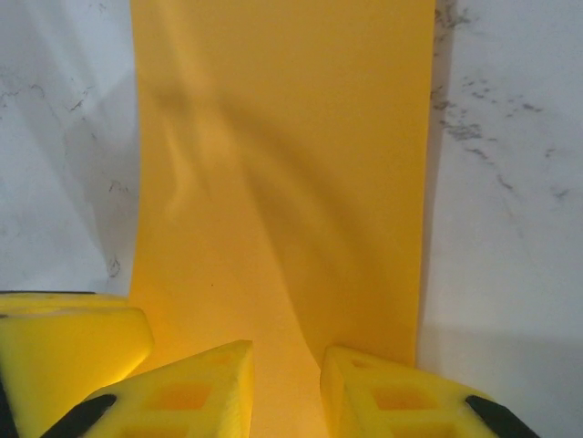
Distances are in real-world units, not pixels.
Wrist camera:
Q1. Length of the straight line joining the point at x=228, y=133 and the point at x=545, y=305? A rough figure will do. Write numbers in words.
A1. Three inches.

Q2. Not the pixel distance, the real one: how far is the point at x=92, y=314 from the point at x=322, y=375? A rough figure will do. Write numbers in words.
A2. Three inches.

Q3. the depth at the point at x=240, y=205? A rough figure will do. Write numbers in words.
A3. Four inches.

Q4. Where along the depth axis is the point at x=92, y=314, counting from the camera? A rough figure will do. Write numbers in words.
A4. Four inches.

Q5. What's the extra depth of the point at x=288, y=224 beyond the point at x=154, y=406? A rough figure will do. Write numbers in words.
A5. One inch.

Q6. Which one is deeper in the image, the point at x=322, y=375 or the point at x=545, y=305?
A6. The point at x=322, y=375.

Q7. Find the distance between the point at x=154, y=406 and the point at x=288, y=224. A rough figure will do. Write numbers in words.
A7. Two inches.

